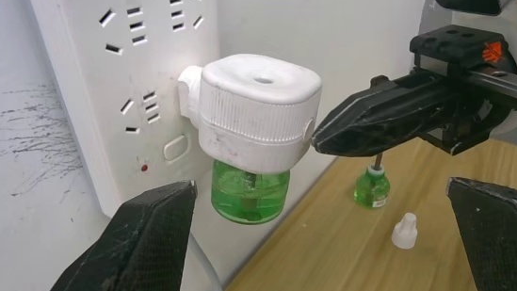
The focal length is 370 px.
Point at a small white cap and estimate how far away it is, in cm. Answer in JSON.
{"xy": [405, 230], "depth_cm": 42.6}
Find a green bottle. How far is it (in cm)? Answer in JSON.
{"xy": [249, 199], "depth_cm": 19.4}
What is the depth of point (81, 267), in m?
0.061
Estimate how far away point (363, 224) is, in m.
0.463
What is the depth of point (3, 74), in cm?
15.0
